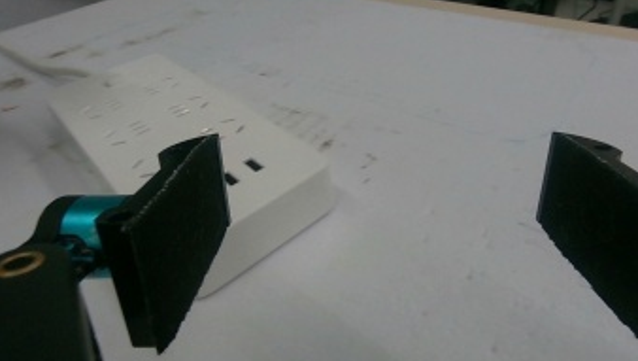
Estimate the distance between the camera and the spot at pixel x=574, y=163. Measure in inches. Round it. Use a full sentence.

The spot at pixel x=574, y=163 lies at roughly 3in from the camera.

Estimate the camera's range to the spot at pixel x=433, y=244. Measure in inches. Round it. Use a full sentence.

Along the camera's viewing axis, the spot at pixel x=433, y=244 is 8in out.

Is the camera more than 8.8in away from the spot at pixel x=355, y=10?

yes

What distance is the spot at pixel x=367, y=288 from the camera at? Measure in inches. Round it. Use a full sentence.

The distance between the lens and the spot at pixel x=367, y=288 is 7in.

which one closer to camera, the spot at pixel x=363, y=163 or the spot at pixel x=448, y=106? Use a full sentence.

The nearer to the camera, of the spot at pixel x=363, y=163 and the spot at pixel x=448, y=106, is the spot at pixel x=363, y=163.

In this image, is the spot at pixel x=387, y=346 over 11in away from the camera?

no

